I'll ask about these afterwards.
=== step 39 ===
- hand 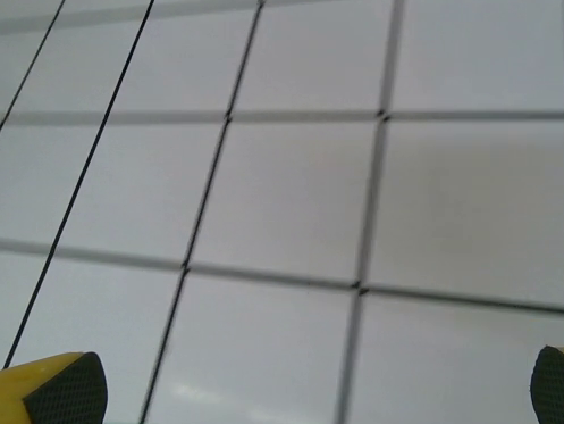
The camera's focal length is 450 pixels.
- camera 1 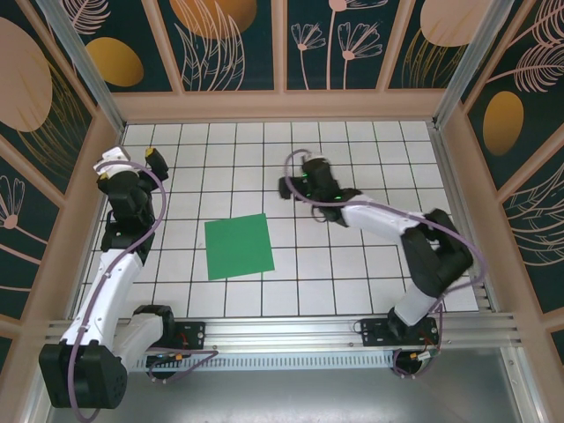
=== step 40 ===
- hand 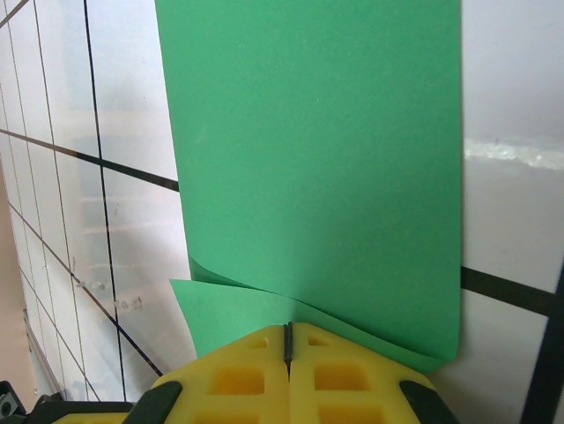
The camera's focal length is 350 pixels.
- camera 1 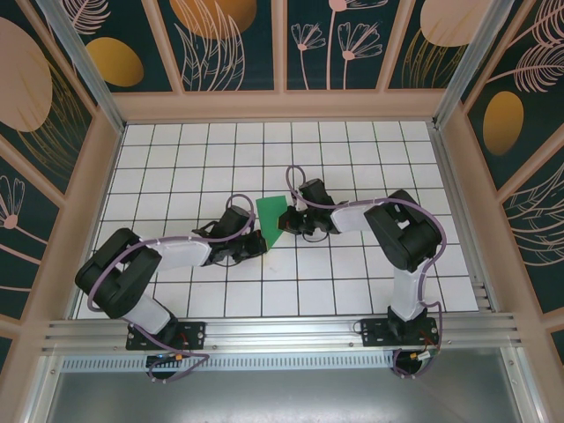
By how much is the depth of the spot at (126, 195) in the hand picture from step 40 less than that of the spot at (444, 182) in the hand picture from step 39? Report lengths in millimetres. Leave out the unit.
56
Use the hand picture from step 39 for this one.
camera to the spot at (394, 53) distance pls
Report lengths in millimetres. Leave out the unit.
267
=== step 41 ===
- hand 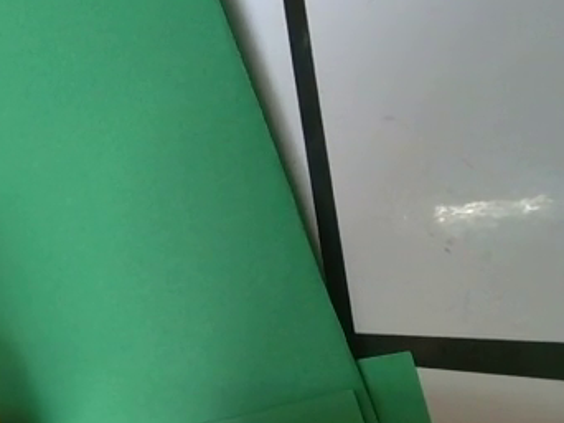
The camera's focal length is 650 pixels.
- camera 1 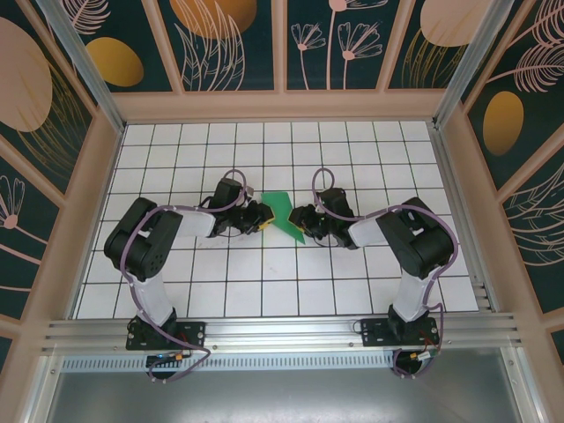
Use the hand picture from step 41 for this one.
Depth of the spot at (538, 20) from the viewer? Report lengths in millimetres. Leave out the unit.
69
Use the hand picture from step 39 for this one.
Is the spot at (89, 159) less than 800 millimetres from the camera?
Yes
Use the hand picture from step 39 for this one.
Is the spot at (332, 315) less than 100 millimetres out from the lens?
No
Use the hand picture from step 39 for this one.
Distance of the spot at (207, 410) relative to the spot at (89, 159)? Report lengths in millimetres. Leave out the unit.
192
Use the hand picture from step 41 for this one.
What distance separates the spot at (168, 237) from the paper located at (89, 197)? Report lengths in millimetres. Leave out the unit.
17
